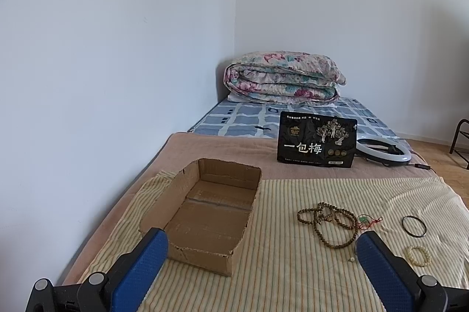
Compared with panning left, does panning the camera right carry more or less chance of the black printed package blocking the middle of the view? more
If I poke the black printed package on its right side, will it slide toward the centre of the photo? yes
